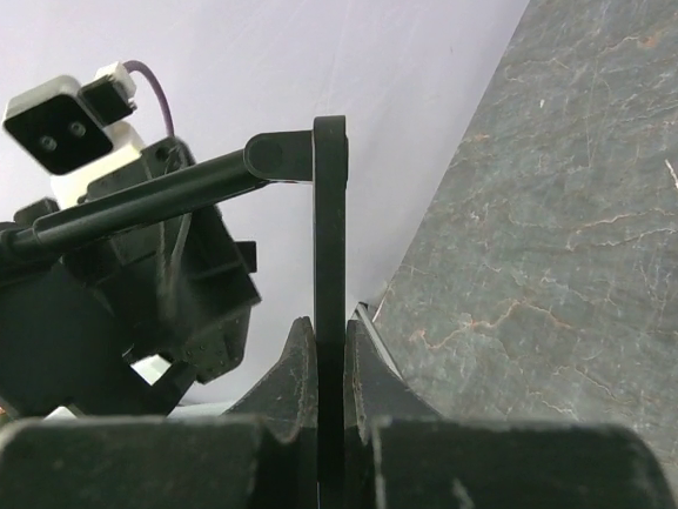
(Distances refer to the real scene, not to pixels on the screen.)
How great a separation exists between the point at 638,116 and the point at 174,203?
1.367 feet

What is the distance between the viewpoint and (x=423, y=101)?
721 millimetres

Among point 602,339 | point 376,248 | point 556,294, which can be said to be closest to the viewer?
point 602,339

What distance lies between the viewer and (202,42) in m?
0.635

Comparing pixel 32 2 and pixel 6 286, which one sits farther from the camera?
pixel 32 2

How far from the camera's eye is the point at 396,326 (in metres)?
0.666

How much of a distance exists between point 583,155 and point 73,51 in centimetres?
63.3

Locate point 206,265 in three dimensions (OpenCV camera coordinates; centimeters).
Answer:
(-6.6, 0.5, 23.0)

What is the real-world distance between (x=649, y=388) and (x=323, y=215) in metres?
0.306

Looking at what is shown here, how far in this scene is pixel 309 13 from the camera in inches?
25.56

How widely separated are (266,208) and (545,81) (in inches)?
16.81

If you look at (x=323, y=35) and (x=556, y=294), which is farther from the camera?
(x=323, y=35)

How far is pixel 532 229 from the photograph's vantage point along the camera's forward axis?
1.536ft

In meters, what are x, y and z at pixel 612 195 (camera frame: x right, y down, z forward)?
(0.234, -0.050, 0.389)

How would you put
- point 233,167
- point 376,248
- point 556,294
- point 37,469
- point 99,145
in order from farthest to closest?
1. point 376,248
2. point 556,294
3. point 99,145
4. point 233,167
5. point 37,469

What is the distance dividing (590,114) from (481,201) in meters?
0.161

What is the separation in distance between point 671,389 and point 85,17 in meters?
0.738

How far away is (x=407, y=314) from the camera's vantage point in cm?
64.9

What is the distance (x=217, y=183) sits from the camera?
0.425 feet

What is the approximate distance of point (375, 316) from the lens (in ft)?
2.431

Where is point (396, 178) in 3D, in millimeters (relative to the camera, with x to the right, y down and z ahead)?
(94, -125, 754)

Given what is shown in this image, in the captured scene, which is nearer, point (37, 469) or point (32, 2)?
point (37, 469)

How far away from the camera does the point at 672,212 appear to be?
1.100ft
